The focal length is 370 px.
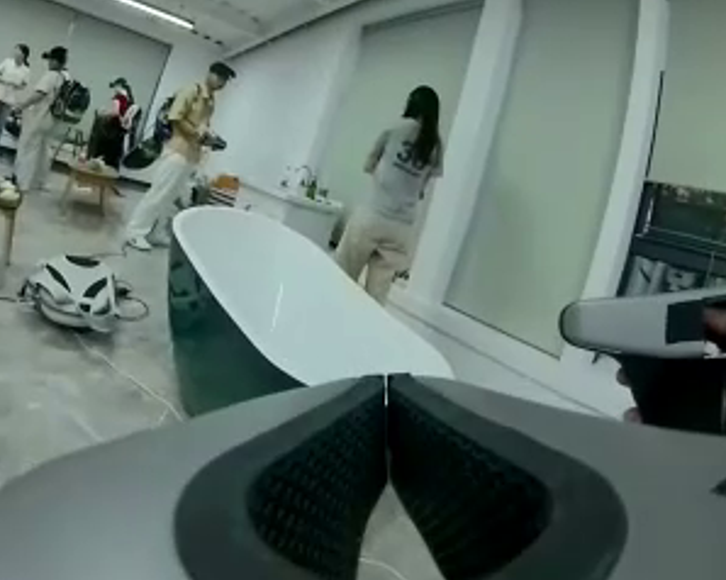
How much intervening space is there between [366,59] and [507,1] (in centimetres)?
157.4

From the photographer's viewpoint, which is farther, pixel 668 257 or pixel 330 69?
pixel 330 69

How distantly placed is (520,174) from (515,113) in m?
0.395

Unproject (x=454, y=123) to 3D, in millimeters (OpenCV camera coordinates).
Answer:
(569, -1016, 2058)

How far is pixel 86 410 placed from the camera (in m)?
1.105

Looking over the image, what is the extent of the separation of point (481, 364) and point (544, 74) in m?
1.701

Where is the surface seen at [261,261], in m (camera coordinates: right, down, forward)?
(-0.458, -0.117, 1.653)

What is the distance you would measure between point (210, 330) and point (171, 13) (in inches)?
200.13

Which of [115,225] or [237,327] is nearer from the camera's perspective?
[237,327]

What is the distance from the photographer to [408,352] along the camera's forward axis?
1.214 m

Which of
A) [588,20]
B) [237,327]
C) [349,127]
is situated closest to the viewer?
[237,327]

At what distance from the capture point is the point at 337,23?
3116 millimetres

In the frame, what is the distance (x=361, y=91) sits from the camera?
299.0cm

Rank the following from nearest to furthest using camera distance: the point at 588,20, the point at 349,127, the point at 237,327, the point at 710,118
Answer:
the point at 237,327
the point at 710,118
the point at 588,20
the point at 349,127

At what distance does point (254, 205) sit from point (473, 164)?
1.803 metres

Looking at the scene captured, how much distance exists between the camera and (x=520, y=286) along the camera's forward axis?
6.285 ft

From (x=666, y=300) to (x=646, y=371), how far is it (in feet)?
0.120

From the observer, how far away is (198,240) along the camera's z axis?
142.3cm

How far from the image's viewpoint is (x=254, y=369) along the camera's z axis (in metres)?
0.866

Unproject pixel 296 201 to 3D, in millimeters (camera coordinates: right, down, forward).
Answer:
(-481, -617, 2533)

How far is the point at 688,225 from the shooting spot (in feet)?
4.340

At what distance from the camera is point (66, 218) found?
286.1 centimetres

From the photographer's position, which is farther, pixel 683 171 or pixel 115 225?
pixel 115 225
